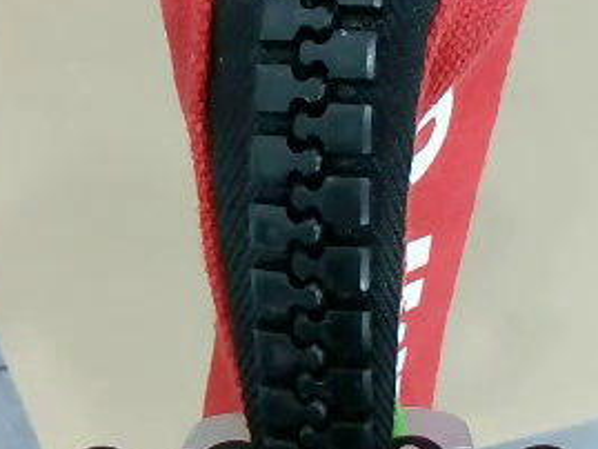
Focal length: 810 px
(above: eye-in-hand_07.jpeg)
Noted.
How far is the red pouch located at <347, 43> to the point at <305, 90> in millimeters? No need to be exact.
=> 6
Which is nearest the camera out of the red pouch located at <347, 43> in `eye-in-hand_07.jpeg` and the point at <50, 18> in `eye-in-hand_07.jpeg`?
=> red pouch located at <347, 43> in `eye-in-hand_07.jpeg`
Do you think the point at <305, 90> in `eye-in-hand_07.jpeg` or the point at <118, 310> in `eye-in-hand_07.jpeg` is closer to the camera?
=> point at <305, 90> in `eye-in-hand_07.jpeg`
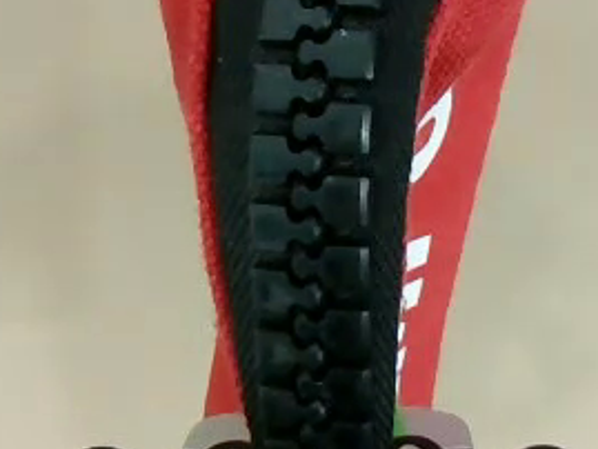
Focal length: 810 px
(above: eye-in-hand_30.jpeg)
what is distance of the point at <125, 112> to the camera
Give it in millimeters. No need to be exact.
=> 349
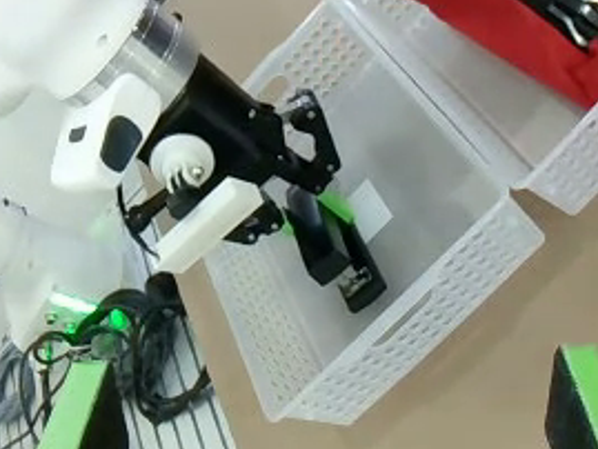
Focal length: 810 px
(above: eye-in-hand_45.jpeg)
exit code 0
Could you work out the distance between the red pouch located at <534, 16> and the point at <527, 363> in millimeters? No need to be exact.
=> 224
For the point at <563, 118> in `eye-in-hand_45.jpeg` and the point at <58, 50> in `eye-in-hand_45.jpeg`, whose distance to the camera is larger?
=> point at <563, 118> in `eye-in-hand_45.jpeg`
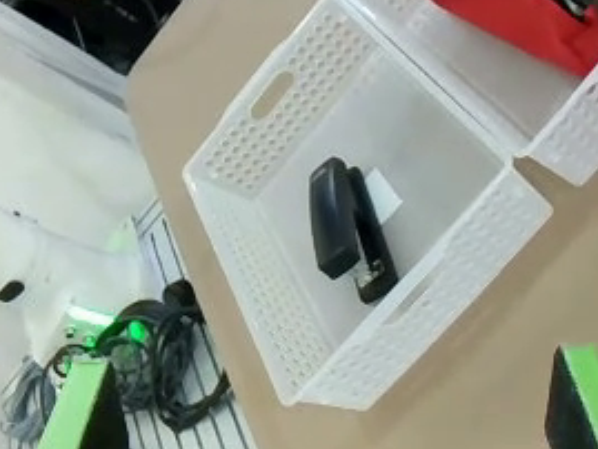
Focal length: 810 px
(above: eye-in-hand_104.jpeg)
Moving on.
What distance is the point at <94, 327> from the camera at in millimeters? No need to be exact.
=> 1038
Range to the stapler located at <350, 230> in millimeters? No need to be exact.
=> 576
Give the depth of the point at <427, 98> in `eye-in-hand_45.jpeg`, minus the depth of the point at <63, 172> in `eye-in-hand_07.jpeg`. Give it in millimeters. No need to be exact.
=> 106
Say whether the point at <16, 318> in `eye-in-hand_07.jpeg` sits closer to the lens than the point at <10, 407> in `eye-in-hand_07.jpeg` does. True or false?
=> True
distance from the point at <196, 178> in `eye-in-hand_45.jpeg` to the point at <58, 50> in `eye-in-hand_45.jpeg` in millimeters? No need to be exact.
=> 113
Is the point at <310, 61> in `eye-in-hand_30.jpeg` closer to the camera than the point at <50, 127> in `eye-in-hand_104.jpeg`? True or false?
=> True
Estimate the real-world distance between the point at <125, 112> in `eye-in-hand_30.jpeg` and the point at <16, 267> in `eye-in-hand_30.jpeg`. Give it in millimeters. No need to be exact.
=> 103
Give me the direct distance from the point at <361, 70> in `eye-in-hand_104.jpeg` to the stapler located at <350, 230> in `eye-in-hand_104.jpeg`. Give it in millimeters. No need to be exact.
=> 186
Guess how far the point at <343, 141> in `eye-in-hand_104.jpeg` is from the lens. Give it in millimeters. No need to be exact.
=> 684
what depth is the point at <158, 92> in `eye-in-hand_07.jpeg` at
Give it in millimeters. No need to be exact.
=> 416
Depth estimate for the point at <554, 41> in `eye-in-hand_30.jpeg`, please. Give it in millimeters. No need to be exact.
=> 323
